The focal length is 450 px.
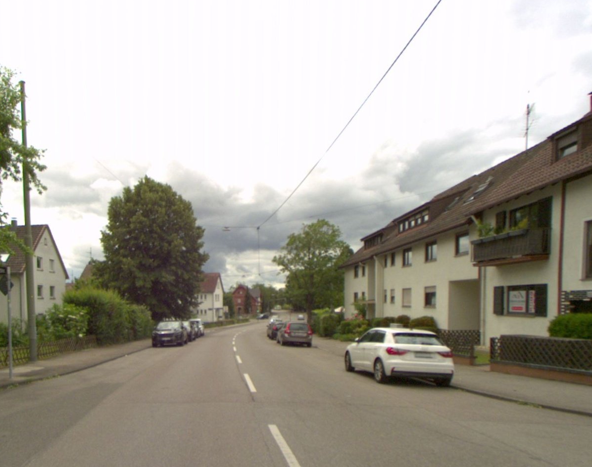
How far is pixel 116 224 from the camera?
139 ft

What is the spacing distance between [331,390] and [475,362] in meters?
8.43

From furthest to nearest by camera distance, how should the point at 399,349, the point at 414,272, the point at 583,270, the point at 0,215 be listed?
the point at 414,272 → the point at 583,270 → the point at 0,215 → the point at 399,349

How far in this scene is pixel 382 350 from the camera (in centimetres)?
1141

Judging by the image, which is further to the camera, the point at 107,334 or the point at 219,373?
the point at 107,334

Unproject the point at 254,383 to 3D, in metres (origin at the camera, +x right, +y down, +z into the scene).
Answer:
(-0.86, 2.99, 8.75)

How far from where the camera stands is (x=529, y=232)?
1946 centimetres

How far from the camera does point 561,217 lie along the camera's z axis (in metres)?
19.2

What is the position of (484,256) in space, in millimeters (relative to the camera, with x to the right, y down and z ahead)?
(7739, 1214, 21950)

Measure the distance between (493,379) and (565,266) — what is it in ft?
28.9

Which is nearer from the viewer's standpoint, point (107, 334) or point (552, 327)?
point (552, 327)

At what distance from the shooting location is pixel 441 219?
2828 centimetres

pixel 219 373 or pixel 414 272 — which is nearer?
pixel 219 373

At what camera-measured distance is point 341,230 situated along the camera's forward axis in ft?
177

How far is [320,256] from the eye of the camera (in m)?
51.8

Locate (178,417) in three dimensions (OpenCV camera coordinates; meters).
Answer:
(-1.97, 3.05, 6.92)

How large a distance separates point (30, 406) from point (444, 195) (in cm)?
2877

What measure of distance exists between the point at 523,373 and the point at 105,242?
3680cm

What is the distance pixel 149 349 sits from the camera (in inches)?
894

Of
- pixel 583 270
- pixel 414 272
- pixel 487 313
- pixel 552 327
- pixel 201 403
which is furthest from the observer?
pixel 414 272

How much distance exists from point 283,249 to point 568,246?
37.5m

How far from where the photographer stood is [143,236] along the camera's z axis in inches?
1620

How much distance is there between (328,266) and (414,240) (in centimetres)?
2563
